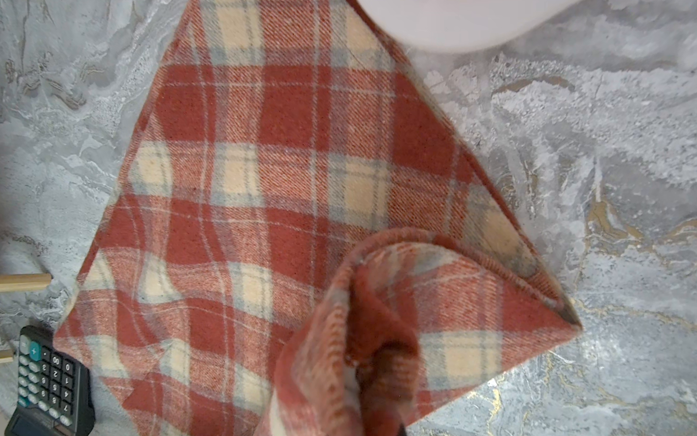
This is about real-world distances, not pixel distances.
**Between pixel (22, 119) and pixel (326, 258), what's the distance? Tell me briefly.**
I get 381 millimetres.

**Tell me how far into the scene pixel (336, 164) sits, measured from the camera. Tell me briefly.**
I'd estimate 202 millimetres.

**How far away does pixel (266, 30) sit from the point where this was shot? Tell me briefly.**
It's 204 millimetres away.

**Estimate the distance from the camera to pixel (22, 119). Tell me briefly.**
Its depth is about 359 millimetres.

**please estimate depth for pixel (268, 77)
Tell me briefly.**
208 millimetres from the camera.

